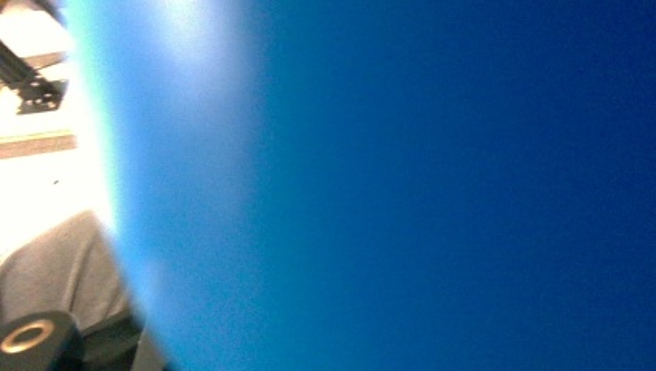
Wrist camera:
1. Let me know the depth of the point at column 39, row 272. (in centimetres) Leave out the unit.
36.3
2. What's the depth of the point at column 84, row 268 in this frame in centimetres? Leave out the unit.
36.9
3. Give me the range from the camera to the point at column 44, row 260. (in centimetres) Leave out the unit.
36.9
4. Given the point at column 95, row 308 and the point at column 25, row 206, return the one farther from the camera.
point at column 25, row 206
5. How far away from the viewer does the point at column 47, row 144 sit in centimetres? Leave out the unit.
129.5
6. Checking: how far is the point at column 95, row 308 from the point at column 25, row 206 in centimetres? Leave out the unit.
112.5
